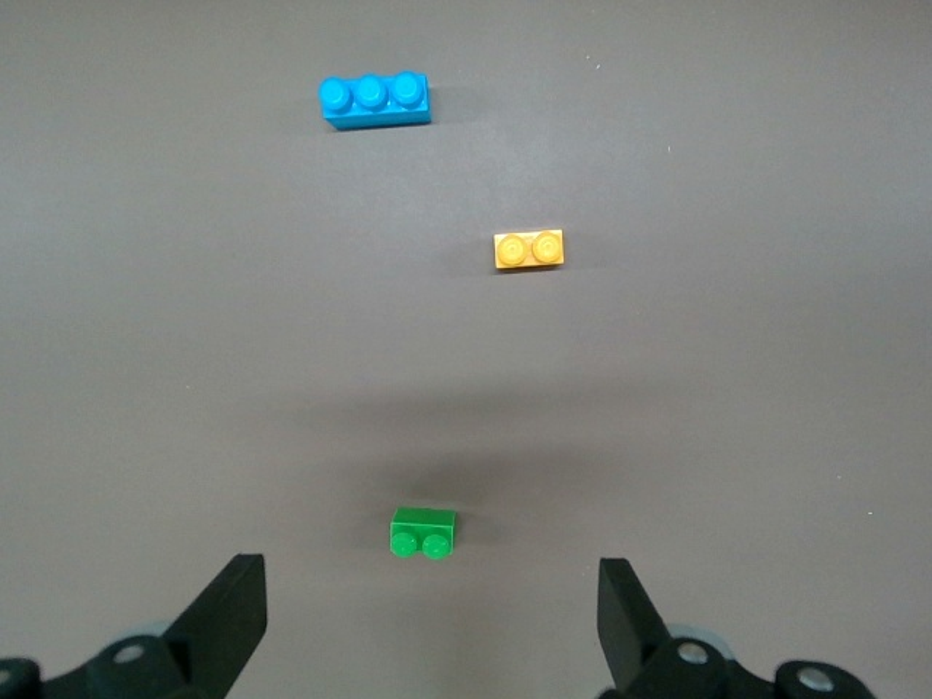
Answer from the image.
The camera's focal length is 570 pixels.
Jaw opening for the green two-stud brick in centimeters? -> about 5 cm
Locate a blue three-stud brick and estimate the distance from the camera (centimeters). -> 376,99, 49 cm
